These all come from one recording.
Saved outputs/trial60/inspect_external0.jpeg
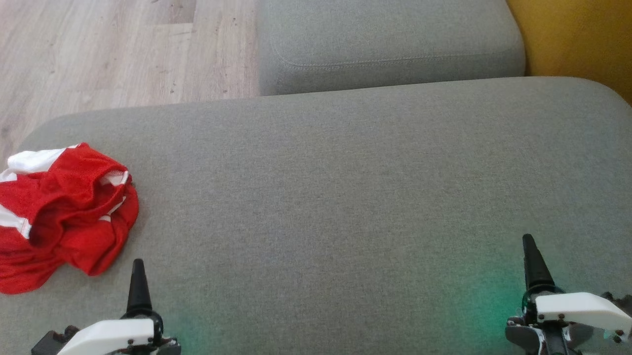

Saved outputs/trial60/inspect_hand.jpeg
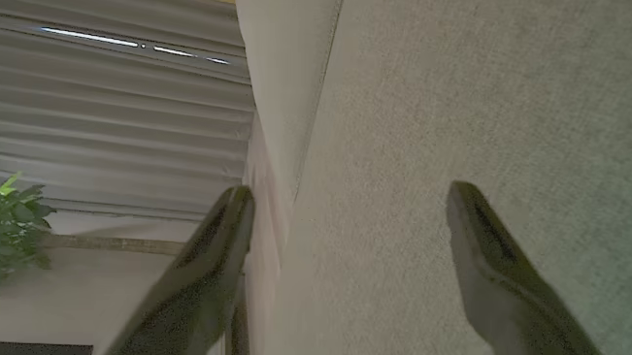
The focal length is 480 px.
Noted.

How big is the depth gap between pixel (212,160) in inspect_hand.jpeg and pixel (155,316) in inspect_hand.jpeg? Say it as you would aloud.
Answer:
three hundred ninety-four centimetres
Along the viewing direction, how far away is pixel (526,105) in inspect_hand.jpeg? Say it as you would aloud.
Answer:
fifteen centimetres
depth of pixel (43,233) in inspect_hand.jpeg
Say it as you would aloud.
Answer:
three hundred thirty-eight centimetres
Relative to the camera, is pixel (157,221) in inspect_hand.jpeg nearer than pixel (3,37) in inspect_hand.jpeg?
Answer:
nope
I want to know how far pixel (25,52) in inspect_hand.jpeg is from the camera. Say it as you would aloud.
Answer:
three hundred forty-five centimetres
